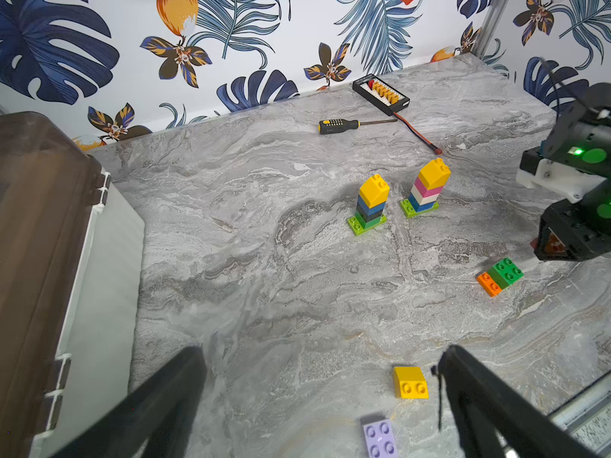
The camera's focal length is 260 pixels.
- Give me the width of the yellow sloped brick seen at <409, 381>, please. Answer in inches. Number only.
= 1.5
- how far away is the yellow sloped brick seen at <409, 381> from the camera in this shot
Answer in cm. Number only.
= 30.6
